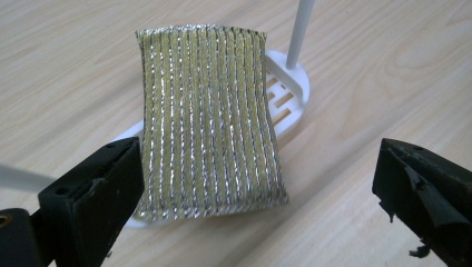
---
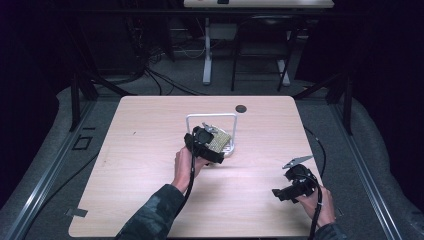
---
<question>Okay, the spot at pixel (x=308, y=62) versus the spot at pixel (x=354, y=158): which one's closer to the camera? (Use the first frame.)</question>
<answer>The spot at pixel (x=354, y=158)</answer>
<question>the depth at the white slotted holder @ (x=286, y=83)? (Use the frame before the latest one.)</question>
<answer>0.186 meters</answer>
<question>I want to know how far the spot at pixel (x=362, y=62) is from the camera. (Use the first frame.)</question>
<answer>0.207 meters</answer>
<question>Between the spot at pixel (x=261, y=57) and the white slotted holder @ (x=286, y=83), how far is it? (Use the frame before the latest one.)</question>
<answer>0.030 meters</answer>
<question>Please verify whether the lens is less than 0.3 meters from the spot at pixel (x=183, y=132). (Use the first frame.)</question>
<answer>Yes</answer>
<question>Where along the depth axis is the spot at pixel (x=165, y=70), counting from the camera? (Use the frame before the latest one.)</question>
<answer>0.161 meters</answer>
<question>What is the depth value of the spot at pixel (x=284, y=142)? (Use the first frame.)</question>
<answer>0.185 meters</answer>
